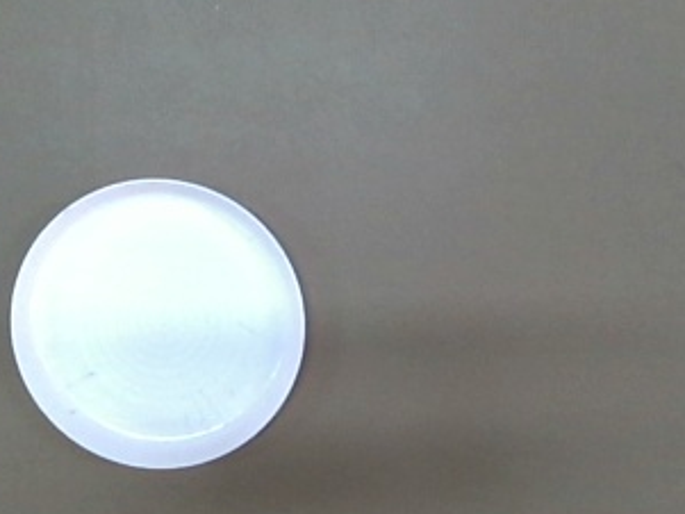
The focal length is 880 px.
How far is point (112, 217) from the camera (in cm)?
54.6
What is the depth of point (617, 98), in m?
0.54
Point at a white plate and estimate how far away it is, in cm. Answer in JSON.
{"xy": [153, 303], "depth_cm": 55.6}
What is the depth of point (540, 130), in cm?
54.6
